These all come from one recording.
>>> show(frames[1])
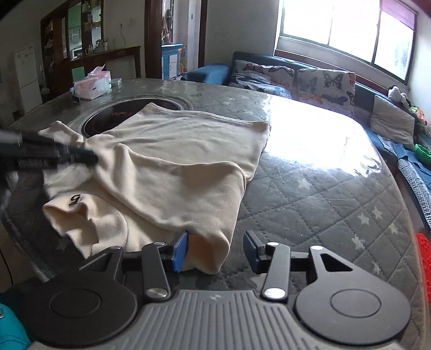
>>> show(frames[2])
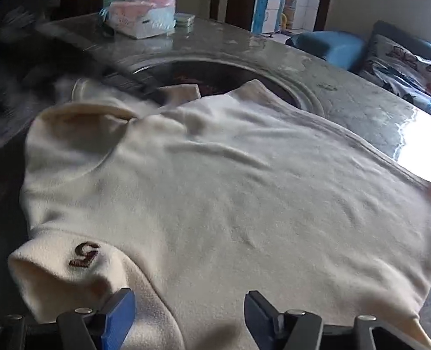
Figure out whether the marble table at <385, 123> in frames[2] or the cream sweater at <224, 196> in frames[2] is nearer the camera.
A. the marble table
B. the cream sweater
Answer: B
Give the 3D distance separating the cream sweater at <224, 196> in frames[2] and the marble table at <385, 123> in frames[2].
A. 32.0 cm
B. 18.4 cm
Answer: A
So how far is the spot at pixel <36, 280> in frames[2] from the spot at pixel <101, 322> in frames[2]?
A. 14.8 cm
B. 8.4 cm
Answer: B
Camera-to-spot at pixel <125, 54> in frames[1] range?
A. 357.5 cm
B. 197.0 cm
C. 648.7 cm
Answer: B
